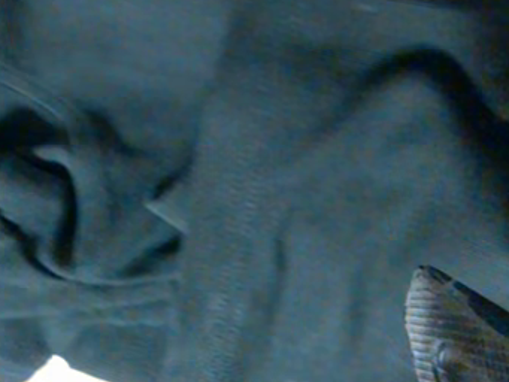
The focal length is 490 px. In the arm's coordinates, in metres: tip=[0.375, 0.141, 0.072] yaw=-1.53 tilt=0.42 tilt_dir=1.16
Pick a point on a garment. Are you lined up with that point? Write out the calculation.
Garment: pixel (244, 112)
Spot straight below the gripper: (262, 197)
Gap right in the image ~ -0.008 m
Gap up in the image ~ 0.025 m
Image right, in the arm's axes = (cos(yaw), sin(yaw)) = (cos(-1.53), sin(-1.53)) = (0.041, -0.999)
Image up, in the arm's axes = (-sin(yaw), cos(yaw)) = (0.999, 0.041)
Move = gap right * image right + gap up * image up = -0.008 * (0.041, -0.999) + 0.025 * (0.999, 0.041) = (0.025, 0.009) m
Target = tip + move = (0.375, 0.141) + (0.025, 0.009) = (0.400, 0.150) m
Length of the move = sqrt(0.025**2 + 0.009**2) = 0.027 m
Lined up (within 0.02 m)? 0.027 >= 0.02, so no
